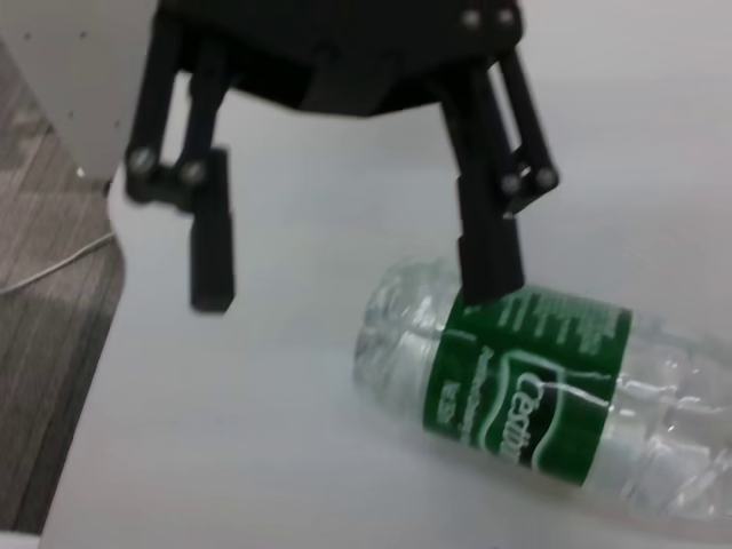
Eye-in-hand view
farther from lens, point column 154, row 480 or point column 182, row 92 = Point column 182, row 92.
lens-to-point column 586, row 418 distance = 21 cm.
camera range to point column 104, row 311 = 130 cm.
